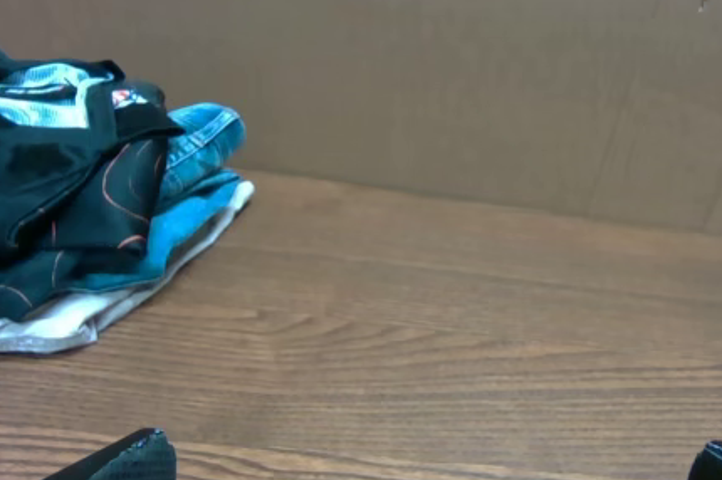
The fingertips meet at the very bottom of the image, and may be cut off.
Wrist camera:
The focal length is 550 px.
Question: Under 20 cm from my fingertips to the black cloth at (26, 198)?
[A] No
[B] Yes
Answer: A

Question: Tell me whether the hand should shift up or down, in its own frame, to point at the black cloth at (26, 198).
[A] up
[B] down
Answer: B

